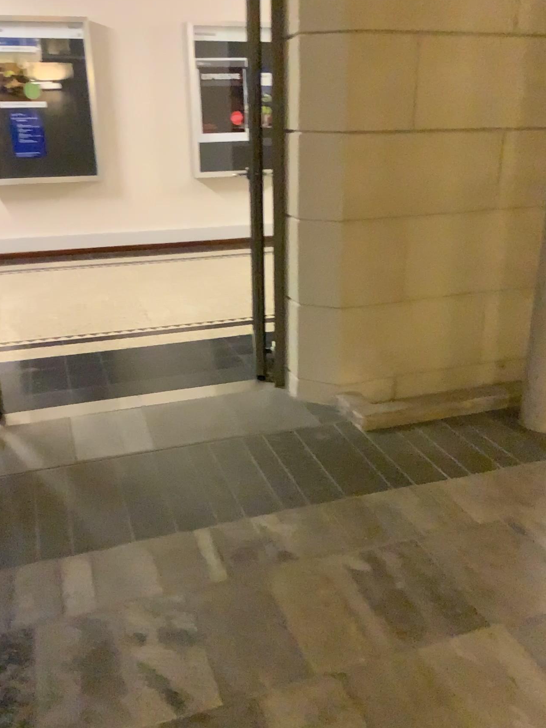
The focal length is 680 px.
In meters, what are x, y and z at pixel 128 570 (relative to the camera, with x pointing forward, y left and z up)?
(2.23, 0.47, -0.67)

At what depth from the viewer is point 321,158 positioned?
3049mm

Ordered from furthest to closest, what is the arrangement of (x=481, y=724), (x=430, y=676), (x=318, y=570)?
(x=318, y=570) → (x=430, y=676) → (x=481, y=724)

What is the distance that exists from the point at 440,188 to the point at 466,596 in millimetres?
1913

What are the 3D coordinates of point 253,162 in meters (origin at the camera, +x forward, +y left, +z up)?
(3.40, 0.10, 1.01)

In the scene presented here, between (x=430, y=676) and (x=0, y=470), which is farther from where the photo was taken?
(x=0, y=470)

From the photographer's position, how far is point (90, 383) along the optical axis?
12.2 feet

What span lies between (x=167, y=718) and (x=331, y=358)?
1.95 m

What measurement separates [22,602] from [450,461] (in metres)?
1.76

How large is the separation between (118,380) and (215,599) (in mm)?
1903

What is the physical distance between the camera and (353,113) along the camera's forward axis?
2.95 metres

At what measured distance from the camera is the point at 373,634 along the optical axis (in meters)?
1.97

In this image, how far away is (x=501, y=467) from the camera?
2857 millimetres

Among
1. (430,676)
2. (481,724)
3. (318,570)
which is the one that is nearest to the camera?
(481,724)

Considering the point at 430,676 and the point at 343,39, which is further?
the point at 343,39

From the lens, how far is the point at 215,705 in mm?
1743

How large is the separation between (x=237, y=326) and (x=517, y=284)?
1914 millimetres

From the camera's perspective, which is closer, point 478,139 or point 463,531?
point 463,531

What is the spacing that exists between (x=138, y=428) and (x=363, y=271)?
1.29 m

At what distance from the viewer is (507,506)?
8.46 feet

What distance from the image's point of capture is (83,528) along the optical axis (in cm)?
245

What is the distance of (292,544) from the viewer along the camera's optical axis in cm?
237

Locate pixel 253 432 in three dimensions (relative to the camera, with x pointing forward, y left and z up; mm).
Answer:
(3144, 88, -314)
